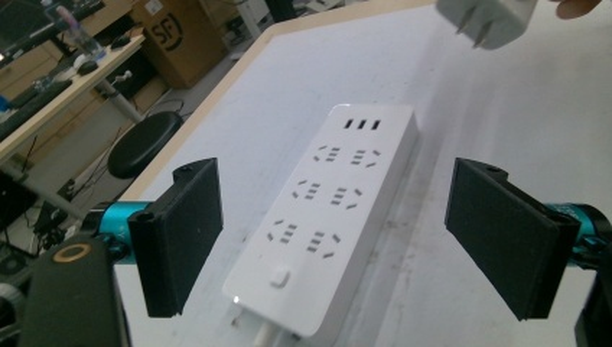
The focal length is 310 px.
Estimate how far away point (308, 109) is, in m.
0.403
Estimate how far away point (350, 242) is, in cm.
21.8
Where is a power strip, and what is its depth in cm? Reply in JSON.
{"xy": [293, 278], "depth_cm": 21.6}
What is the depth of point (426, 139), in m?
0.293
